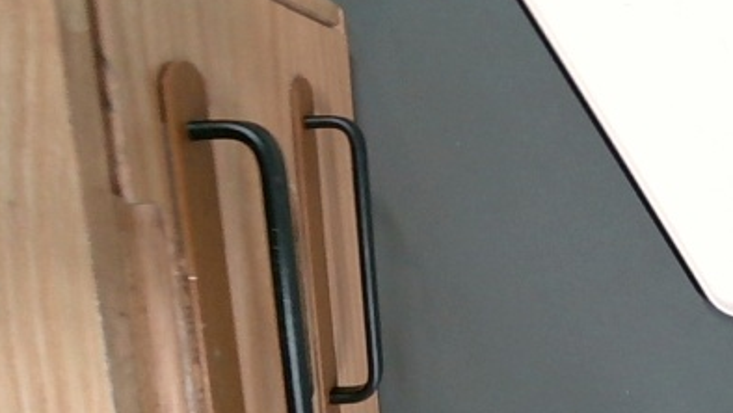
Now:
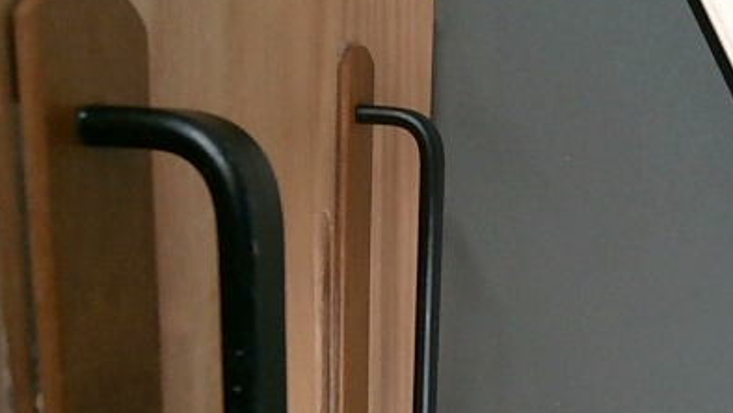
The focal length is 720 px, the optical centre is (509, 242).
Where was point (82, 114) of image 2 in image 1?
[189, 125]
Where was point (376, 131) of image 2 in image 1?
[318, 133]
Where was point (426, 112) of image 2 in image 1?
[351, 117]
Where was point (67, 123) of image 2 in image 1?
[185, 130]
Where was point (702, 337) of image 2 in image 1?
[571, 263]
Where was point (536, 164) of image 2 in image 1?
[436, 150]
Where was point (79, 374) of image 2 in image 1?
[197, 250]
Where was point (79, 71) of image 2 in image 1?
[185, 105]
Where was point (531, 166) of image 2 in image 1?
[432, 151]
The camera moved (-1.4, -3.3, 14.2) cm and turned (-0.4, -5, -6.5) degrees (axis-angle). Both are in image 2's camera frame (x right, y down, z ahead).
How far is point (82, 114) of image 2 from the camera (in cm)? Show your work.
Same point in image 1: (189, 125)
Lens distortion: small
Corrected for the turn = (189, 125) rotated by (0.4, 5, 6.5) degrees = (276, 93)
Shift in x = 276 − 82 = 194 px
Pixels from centre = 276 − 509 = -233 px
Depth = (focal length × move right − pixels from centre × move ahead) / shift = (720 × (-1.4) − (-233) × 14.2) / 194 = (-1008 − (-3308.6)) / 194 = 2300.6 / 194 = 11.9 cm
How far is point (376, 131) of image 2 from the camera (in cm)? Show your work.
Same point in image 1: (318, 133)
Lens distortion: small
Corrected for the turn = (318, 133) rotated by (0.4, 5, 6.5) degrees = (397, 113)
Shift in x = 397 − 376 = 21 px
Pixels from centre = 397 − 509 = -112 px
Depth = (focal length × move right − pixels from centre × move ahead) / shift = (720 × (-1.4) − (-112) × 14.2) / 21 = (-1008 − (-1590.4)) / 21 = 582.4 / 21 = 27.7 cm
